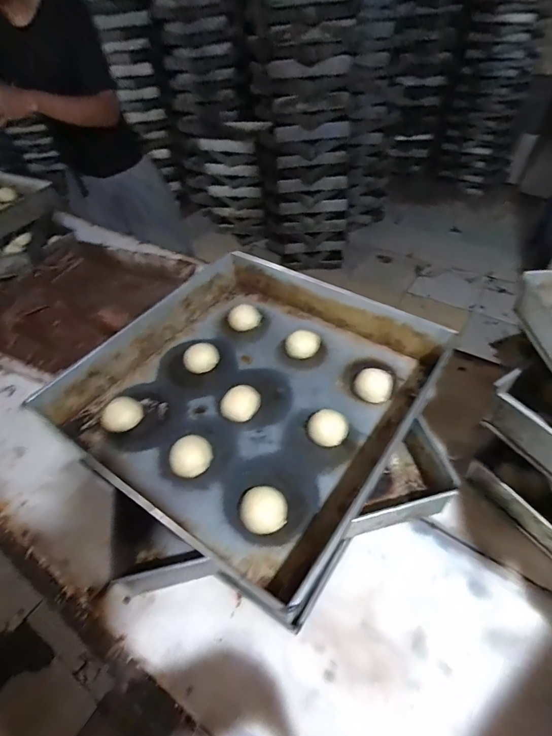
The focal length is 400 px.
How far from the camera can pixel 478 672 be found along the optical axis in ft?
1.47

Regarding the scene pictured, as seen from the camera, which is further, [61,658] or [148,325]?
[61,658]

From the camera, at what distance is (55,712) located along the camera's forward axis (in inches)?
44.80

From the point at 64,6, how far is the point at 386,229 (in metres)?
2.06

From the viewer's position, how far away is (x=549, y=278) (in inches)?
20.47

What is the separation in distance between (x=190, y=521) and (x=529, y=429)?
41.4 centimetres

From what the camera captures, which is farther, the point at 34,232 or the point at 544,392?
the point at 34,232

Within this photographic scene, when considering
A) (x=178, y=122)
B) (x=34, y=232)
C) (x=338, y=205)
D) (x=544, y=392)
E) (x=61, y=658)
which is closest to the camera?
(x=544, y=392)

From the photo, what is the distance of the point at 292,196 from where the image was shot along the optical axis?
227.4 centimetres

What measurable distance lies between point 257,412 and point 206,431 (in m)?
0.07

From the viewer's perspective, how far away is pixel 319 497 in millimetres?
461

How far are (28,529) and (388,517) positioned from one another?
53.3cm

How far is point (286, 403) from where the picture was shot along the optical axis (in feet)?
1.82

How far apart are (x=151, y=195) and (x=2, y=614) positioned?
1.55 metres

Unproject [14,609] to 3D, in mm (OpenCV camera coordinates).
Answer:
(-873, 805, 1322)

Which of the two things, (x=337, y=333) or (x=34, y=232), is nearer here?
(x=337, y=333)

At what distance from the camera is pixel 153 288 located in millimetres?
975

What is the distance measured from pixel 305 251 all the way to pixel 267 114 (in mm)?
740

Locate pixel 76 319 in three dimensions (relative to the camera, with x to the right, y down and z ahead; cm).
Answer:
(-46.7, -11.4, 92.6)

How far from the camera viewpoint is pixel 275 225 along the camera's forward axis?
2.47 m

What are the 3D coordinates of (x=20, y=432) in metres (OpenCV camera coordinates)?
(-0.469, 0.117, 0.725)

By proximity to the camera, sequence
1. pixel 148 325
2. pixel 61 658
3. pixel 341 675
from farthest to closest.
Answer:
1. pixel 61 658
2. pixel 148 325
3. pixel 341 675

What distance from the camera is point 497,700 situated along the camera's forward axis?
16.81 inches
